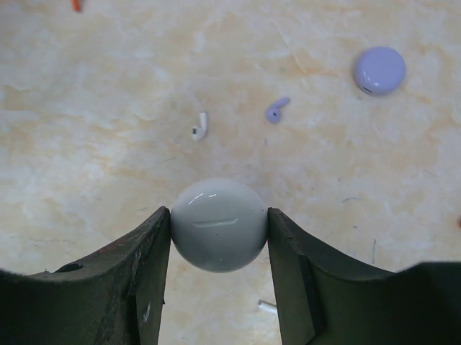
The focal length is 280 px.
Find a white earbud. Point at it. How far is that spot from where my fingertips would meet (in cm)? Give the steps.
Where the fingertips would meet: at (223, 213), depth ≈ 14.9 cm
White earbud: at (199, 132), depth ≈ 29.5 cm
Forward = object depth − fingertip depth = 29.5 − 14.9 = 14.6 cm
Right of the fingertips ≈ -2.9 cm
Down from the fingertips ≈ -6.4 cm
Total distance = √(forward² + right² + down²) = √(14.6² + (-2.9)² + (-6.4)²) = 16.2 cm
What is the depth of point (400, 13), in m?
0.309
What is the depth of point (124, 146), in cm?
29.8
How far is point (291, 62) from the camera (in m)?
0.305
